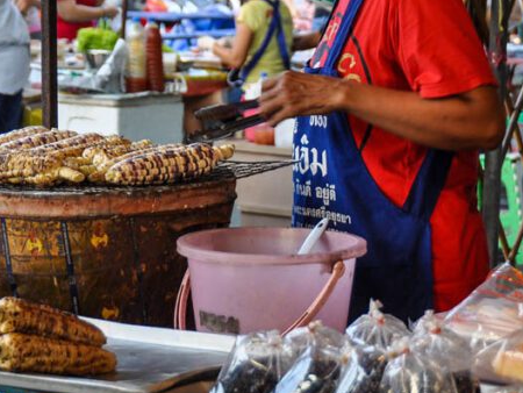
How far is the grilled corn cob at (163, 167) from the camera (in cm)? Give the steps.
Endpoints: (104, 168), (222, 160)
Real size ≈ 25.4 cm
Size in pixels = sqrt((222 - 104)^2 + (168 - 160)^2) = 118 px
Focal length ≈ 1240 px
Distance from the camera = focal length * real size / size in pixels = 1240 * 25.4 / 118 = 266.9 cm
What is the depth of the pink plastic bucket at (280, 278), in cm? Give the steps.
Endpoints: (176, 248), (365, 252)
Real size ≈ 34.1 cm
Size in pixels = sqrt((365 - 176)^2 + (252 - 248)^2) = 189 px
Distance from the camera = focal length * real size / size in pixels = 1240 * 34.1 / 189 = 223.7 cm
